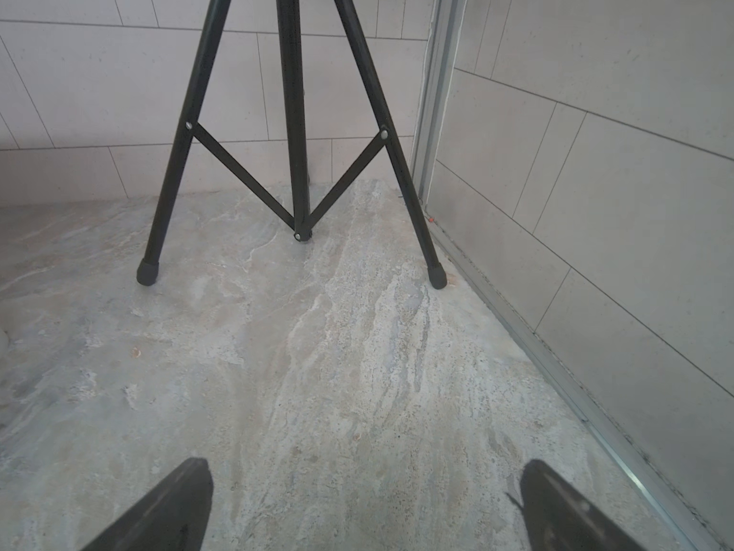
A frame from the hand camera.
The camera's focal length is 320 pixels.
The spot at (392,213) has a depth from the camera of 49.1 cm.
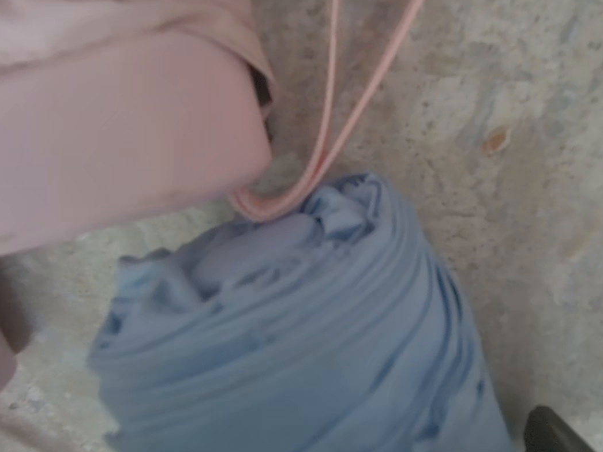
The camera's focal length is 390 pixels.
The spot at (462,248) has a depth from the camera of 8.4 cm.
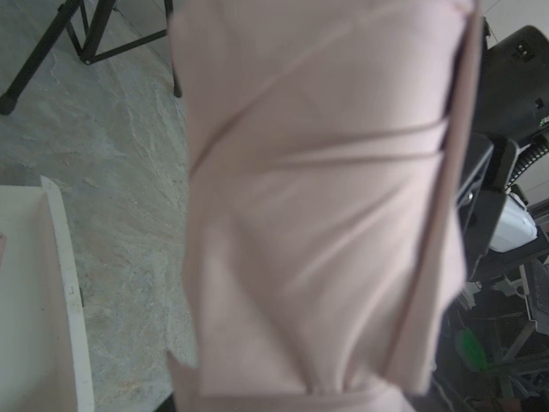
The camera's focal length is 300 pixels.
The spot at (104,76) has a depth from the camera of 61.1 cm.
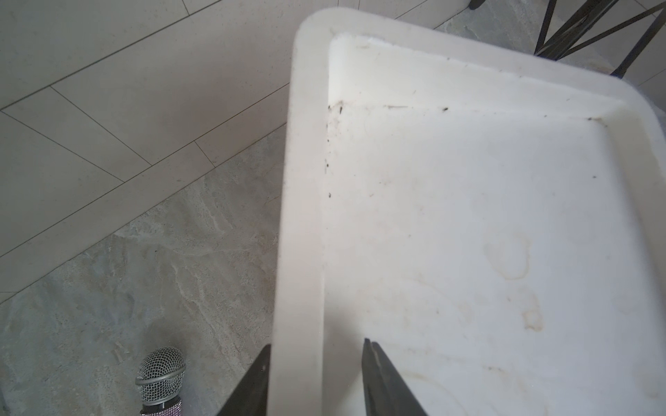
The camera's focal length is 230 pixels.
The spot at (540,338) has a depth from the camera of 10.4 cm.
